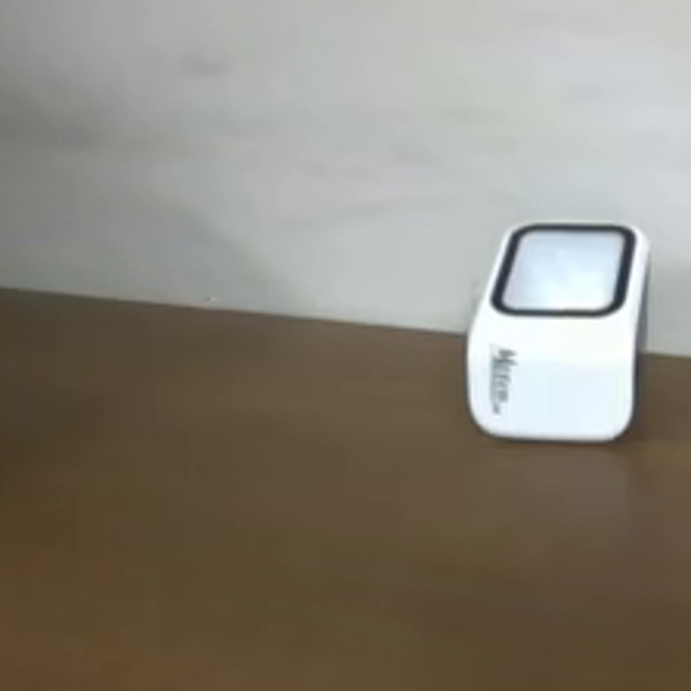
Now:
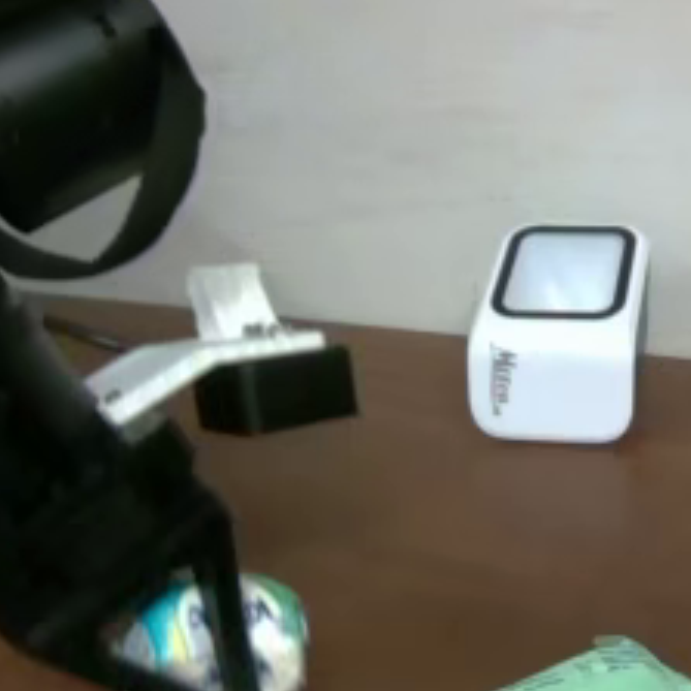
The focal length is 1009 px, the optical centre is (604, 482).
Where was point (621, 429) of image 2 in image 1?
[621, 428]
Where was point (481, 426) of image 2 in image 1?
[481, 424]
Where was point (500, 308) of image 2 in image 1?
[499, 306]
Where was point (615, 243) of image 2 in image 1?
[614, 241]
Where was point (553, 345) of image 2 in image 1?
[553, 343]
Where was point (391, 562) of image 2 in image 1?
[391, 561]
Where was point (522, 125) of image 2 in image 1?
[521, 124]
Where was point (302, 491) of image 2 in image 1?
[301, 489]
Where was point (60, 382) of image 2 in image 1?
moved
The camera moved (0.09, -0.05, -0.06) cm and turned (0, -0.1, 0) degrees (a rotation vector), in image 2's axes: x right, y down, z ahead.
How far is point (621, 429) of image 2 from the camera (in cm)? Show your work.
Match in image 1: (621, 428)
Lens distortion: small
With the camera's turn undone = (621, 428) rotated by (0, 0.1, 0) degrees = (623, 428)
Parallax in x = 623 - 621 = 2 px, too small to triangulate
Depth ≈ 54.1 cm
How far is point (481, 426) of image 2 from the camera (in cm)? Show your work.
Match in image 1: (481, 424)
Lens distortion: small
With the camera's turn undone = (481, 424) rotated by (0, 0.1, 0) degrees = (483, 424)
Parallax in x = 483 - 481 = 2 px, too small to triangulate
Depth ≈ 55.6 cm
